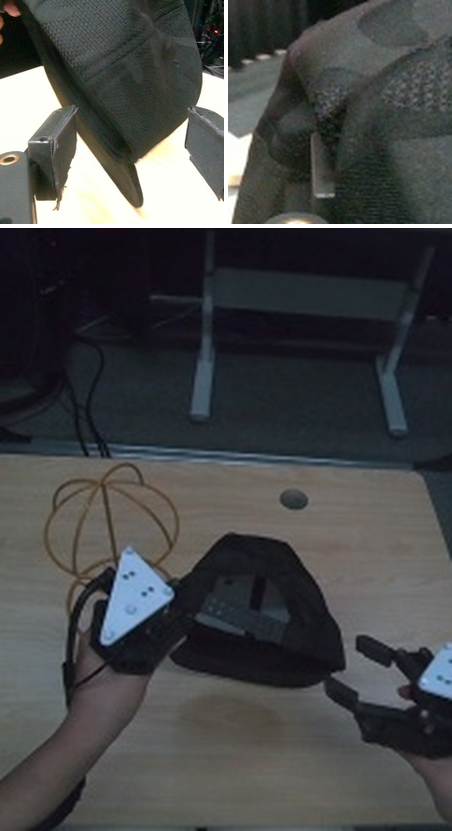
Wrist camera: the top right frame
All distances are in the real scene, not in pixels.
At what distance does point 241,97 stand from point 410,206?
7.387 feet

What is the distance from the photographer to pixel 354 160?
78mm

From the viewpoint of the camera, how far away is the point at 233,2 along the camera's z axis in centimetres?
237.1

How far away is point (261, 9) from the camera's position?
8.259 ft

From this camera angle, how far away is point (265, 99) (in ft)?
7.258

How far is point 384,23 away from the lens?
10.6cm

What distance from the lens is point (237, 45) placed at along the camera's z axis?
2.492m

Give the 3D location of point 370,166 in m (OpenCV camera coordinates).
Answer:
(0.005, 0.009, 0.075)

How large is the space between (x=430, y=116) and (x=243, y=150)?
541 mm

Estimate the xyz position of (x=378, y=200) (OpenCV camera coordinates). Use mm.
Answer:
(6, 15, 72)

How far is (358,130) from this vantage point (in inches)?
3.16

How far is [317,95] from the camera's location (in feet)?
0.315

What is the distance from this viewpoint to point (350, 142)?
0.081m

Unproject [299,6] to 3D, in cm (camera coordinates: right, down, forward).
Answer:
(-25.1, -63.4, 271.4)
